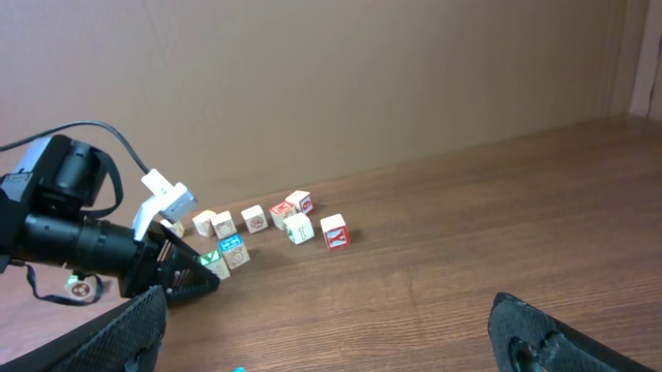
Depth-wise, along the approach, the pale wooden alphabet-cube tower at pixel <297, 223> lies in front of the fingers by 12.9 inches.
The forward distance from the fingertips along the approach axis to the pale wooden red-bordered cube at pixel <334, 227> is 11.7 inches.
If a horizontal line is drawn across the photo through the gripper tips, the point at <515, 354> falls below it.
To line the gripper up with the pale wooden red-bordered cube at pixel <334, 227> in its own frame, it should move 0.3 inches right and 6.2 inches down.
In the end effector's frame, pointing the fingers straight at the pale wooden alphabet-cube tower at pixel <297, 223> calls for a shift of 1.7 inches left and 6.7 inches down.
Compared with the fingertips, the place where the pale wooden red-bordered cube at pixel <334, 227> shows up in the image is higher.
